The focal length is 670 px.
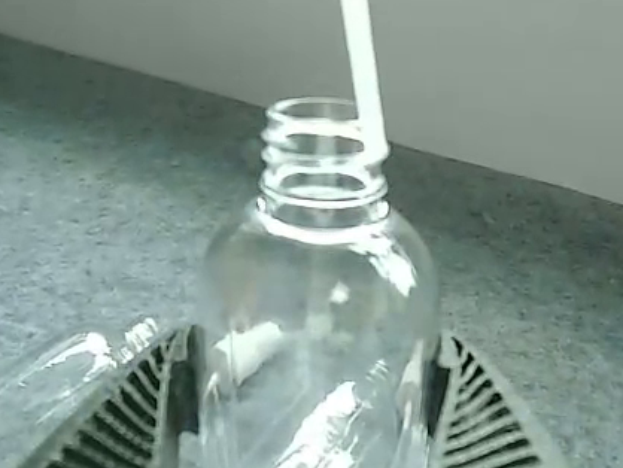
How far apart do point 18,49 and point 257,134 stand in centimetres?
26.8

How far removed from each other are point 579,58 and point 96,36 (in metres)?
0.401

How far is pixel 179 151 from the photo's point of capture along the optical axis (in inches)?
18.23

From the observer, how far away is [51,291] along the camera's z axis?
0.331 meters

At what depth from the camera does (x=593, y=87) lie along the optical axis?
42.2cm

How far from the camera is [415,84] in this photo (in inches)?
18.64

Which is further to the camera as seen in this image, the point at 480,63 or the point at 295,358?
the point at 480,63

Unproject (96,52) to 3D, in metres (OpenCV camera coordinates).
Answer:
(-0.192, -0.162, 0.597)

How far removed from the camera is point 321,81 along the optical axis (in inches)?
19.92

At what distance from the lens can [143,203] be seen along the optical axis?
40.4 centimetres

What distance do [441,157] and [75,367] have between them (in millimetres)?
295

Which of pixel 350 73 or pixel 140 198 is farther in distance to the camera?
pixel 350 73

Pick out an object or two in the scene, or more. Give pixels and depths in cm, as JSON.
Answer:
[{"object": "bottle", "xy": [316, 367], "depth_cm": 10.5}]

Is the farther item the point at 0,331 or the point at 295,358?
the point at 0,331

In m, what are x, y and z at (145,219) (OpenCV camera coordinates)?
(-0.097, -0.008, 0.390)

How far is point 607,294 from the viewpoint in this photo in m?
0.360

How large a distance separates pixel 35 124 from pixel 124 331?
239mm

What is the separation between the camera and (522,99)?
0.445 meters
